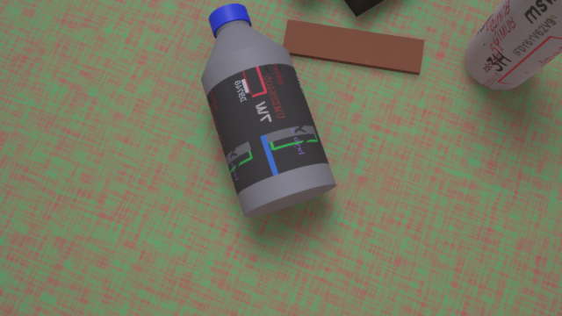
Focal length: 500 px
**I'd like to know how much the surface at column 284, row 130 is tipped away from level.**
17 deg

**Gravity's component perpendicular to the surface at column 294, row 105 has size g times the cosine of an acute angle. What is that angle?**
42 deg

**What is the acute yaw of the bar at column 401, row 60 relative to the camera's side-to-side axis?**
10 deg

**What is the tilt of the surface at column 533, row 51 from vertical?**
0 deg

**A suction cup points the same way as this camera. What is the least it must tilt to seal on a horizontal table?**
12 deg

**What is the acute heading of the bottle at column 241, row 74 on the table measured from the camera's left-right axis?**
72 deg

